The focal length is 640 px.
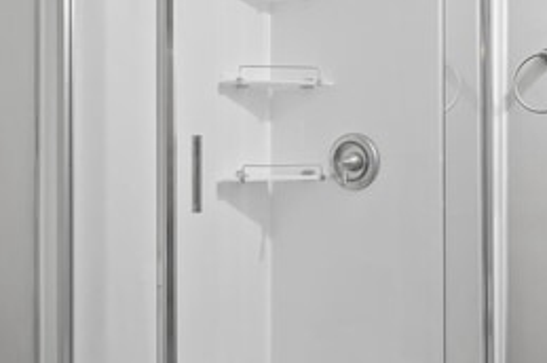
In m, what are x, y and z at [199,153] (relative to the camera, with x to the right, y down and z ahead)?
(-0.19, -0.08, 1.75)

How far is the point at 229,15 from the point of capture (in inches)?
70.8

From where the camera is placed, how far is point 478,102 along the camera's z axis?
5.83ft

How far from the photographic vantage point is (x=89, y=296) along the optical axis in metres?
1.76

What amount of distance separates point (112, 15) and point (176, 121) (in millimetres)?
379

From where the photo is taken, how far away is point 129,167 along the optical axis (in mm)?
1695

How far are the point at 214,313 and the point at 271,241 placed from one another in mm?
284

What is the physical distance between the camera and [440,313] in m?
1.75

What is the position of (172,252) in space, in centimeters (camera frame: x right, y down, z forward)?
(-22, 16, 152)

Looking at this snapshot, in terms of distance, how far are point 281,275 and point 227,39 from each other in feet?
2.50

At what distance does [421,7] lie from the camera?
170 centimetres

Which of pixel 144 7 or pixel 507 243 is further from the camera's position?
pixel 507 243

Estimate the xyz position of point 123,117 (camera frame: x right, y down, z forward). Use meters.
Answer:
(-0.38, -0.17, 1.71)

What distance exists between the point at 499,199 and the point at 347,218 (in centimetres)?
46

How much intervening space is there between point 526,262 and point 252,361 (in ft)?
2.97

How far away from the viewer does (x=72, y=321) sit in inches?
69.3

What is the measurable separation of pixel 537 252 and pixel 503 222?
0.43 ft

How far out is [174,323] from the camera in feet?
5.05

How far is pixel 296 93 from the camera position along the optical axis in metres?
1.92

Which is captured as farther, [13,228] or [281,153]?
[281,153]
